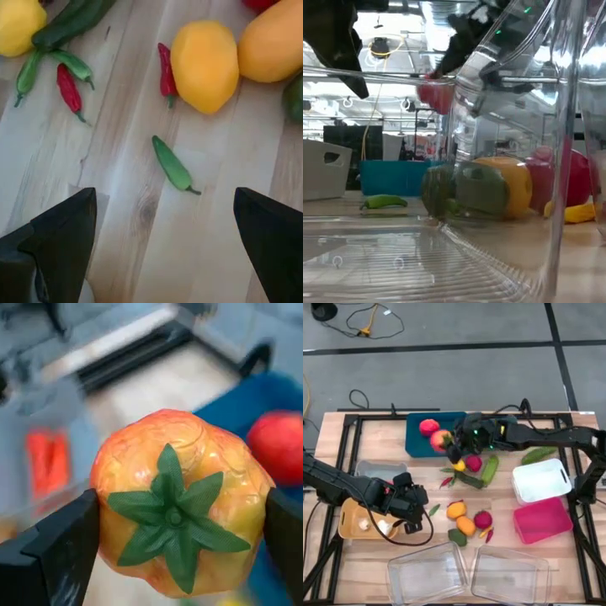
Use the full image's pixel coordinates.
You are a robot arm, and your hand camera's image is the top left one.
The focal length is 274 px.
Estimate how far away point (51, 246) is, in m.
0.066
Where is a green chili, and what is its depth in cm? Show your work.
Location: (173, 164)
Opposite edges: (152, 136), (188, 191)
Apparent span = √((188 − 152)² + (191 − 136)²) = 66 px
Real span ≈ 5.8 cm
Depth = focal length × real span / apparent span = 274 × 5.8 / 66 = 24.1 cm
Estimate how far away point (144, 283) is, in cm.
23.1
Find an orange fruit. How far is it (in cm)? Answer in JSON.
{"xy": [286, 38], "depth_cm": 19.9}
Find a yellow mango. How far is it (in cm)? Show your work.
Location: (204, 65)
Opposite edges: (199, 20), (210, 114)
Apparent span = √((210 − 199)² + (114 − 20)²) = 95 px
Real span ≈ 7.5 cm
Depth = focal length × real span / apparent span = 274 × 7.5 / 95 = 21.6 cm
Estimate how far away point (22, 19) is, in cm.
24.5
